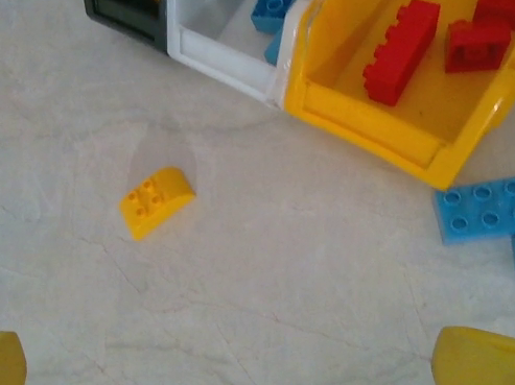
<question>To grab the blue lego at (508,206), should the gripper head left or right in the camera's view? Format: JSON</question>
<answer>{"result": "right"}</answer>
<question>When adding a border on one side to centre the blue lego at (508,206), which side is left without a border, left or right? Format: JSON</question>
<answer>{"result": "left"}</answer>
